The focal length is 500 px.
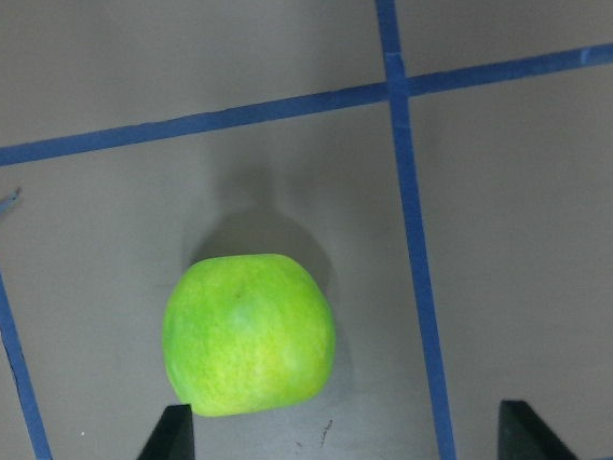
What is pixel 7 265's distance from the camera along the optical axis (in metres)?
0.268

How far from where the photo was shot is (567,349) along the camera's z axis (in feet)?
0.917

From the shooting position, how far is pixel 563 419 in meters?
0.288

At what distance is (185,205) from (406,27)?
0.143m

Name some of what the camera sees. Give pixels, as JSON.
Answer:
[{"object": "apple", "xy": [249, 334]}]

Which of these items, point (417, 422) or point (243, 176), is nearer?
point (243, 176)

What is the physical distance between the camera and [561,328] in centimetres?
27.7

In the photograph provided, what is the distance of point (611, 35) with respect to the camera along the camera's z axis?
24.7 centimetres

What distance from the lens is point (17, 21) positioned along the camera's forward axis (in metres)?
0.244

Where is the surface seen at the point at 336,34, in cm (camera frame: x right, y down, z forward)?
(1.5, -9.7, 24.6)

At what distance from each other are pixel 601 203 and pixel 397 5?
148 mm

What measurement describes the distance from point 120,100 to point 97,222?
0.212 feet

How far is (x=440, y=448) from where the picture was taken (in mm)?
290

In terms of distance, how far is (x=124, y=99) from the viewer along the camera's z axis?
0.252 metres

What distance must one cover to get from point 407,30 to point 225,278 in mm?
149

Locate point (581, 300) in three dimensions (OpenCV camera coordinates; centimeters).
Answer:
(15.1, 3.9, 27.4)
